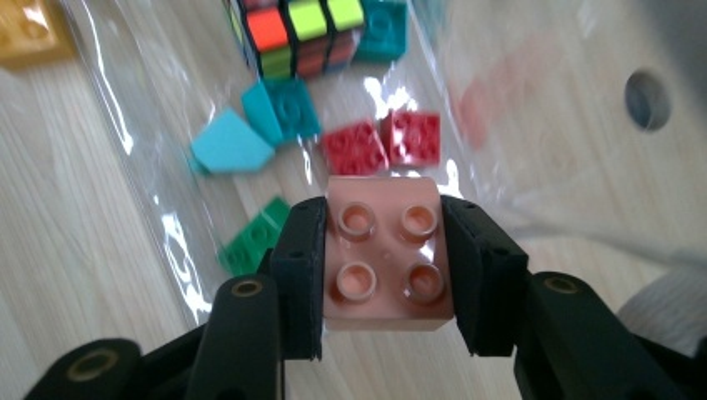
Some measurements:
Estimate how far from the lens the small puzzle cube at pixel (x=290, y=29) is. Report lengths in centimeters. roughly 16.0 cm
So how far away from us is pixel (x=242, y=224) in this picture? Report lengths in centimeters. roughly 20.7 cm
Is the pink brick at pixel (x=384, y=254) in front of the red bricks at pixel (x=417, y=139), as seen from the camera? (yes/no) yes
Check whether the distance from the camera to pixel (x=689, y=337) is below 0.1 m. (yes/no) no
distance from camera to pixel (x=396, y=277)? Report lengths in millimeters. roughly 84 mm
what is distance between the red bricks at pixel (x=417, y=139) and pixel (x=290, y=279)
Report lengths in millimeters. roughly 165 mm
